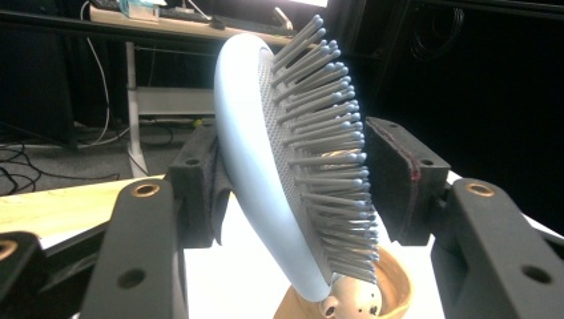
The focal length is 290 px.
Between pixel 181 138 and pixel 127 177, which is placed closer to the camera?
pixel 127 177

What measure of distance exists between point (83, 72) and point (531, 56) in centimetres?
180.9

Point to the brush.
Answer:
(266, 165)

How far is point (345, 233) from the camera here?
9.9cm

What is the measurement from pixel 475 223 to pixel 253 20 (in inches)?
68.56

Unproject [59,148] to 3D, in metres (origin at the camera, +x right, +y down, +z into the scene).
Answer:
(-1.177, -0.063, 1.508)

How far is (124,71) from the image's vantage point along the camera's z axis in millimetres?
1378

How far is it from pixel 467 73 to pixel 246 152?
1.391 m

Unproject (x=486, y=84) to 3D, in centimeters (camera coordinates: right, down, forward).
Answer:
(80.1, -29.8, 112.7)

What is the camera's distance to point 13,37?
1097 mm

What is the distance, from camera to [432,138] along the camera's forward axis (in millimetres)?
1335

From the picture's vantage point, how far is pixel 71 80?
132.4 centimetres

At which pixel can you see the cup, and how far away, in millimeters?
(393,279), 205 millimeters

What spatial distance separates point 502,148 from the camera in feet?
3.578

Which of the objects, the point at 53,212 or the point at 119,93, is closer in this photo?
the point at 53,212

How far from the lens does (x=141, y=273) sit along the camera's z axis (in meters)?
0.052

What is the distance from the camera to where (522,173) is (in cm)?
104.1

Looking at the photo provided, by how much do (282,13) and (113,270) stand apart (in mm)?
1776
